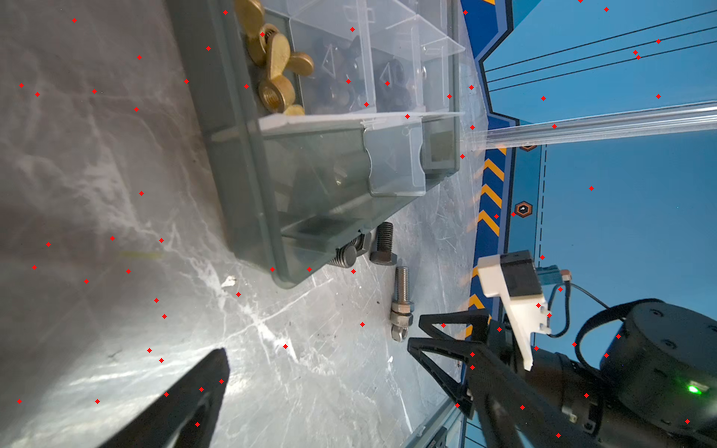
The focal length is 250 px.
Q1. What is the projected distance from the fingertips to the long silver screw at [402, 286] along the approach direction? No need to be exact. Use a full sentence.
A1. Along the gripper's pointing direction, the long silver screw at [402, 286] lies ahead of the fingertips by 17 cm.

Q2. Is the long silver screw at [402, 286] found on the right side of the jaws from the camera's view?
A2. Yes.

